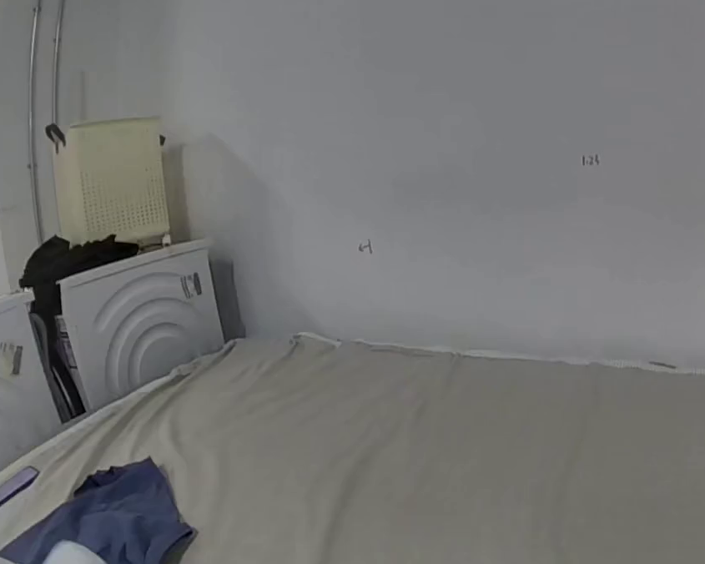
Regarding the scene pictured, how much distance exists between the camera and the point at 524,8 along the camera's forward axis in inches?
39.60

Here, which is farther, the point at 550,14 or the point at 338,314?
the point at 338,314

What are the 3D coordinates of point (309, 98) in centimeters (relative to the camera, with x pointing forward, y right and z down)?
(144.1, -15.5, -56.4)

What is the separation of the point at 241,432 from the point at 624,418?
686 mm

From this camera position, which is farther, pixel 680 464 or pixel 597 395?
pixel 597 395

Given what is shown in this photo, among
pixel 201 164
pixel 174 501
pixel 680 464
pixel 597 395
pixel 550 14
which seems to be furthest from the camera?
pixel 201 164

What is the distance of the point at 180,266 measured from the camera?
1571 mm

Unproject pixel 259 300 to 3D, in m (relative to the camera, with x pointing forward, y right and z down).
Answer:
(1.747, -0.342, 0.059)

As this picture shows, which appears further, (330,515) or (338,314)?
(338,314)

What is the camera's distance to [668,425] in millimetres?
612

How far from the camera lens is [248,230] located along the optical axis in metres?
1.714

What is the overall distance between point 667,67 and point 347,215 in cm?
93.7

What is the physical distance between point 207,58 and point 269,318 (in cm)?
102.5

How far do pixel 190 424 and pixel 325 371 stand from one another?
1.122 ft

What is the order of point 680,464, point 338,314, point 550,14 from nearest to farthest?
point 680,464 → point 550,14 → point 338,314

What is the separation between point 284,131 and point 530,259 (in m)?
0.890

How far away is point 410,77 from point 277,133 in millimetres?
508

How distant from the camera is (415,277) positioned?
131.5 cm

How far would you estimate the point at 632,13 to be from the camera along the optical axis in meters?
0.854

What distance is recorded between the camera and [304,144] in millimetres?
1482

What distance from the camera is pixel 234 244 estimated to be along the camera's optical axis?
177.3cm

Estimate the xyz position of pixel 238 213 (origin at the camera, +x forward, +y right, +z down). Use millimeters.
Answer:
(1734, -420, -256)

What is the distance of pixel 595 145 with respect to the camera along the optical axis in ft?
3.162
